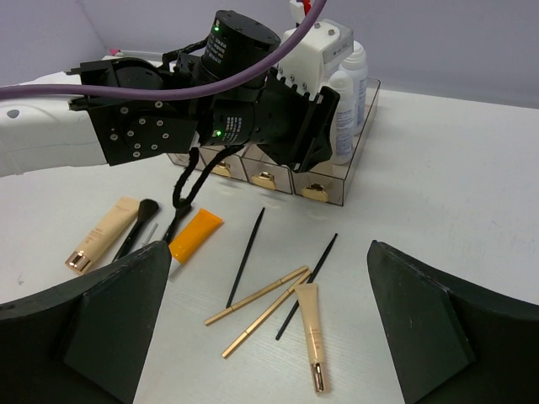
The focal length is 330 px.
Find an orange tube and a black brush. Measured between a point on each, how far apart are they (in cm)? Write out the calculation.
Orange tube: pixel (195, 235), depth ≈ 49.2 cm
Black brush: pixel (139, 222), depth ≈ 53.0 cm
Difference across the image ≈ 10.0 cm
Depth difference = 53.0 − 49.2 = 3.8 cm
Total distance = √(difference across the image² + depth difference²) = √(10.0² + 3.8²) = 10.7 cm
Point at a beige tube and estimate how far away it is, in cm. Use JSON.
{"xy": [311, 332], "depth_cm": 38.8}
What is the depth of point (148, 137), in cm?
25.7
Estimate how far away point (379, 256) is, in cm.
13.1
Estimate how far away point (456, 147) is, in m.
0.52
